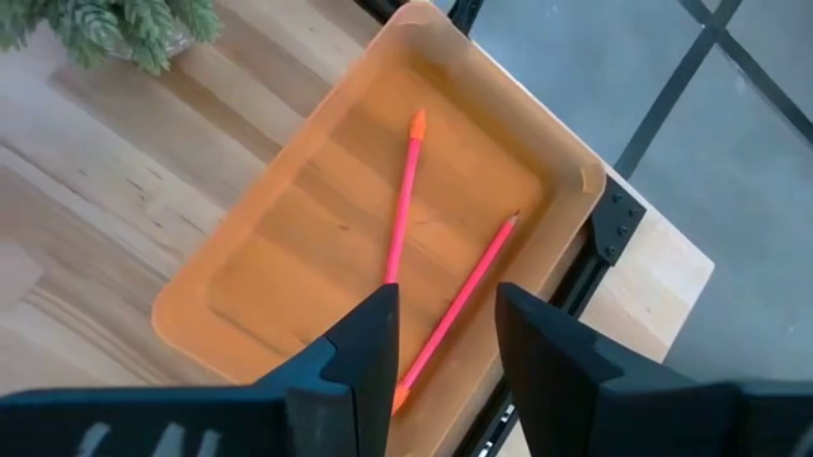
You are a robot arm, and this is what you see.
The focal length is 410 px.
The distance separating the orange bin at pixel (268,273) from the fingertips is 22.1 cm.
